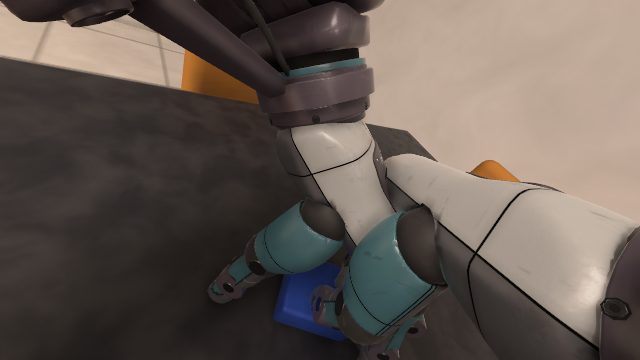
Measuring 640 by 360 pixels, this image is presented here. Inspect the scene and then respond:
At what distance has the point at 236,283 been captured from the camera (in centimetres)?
16.7

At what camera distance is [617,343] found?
42 mm

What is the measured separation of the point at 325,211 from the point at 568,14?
1424mm

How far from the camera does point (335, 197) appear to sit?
0.382ft

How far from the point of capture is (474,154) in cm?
118.7

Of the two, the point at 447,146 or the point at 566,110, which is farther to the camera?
the point at 447,146

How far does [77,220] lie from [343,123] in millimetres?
234

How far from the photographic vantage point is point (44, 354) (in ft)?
0.458

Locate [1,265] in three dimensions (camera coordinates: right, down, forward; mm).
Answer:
(-213, 57, 157)

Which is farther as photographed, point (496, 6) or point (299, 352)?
point (496, 6)

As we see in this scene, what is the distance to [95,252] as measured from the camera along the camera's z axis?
0.184m

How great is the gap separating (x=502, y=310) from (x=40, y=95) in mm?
425

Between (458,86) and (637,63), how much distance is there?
0.570 meters

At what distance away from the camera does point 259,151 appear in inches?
14.24

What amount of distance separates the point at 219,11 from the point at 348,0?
0.203 feet

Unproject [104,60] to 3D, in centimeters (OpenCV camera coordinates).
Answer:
(-138.9, -77.0, 150.8)

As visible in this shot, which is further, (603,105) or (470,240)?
(603,105)

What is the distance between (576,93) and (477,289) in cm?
132.3

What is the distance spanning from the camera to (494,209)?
0.071 meters

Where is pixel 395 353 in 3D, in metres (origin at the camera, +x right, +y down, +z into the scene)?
(0.051, 0.118, 0.159)

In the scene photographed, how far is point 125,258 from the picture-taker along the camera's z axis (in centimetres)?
19.0

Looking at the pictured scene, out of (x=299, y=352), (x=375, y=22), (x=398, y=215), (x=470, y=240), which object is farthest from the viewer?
(x=375, y=22)

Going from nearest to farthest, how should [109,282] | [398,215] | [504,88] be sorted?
[398,215], [109,282], [504,88]
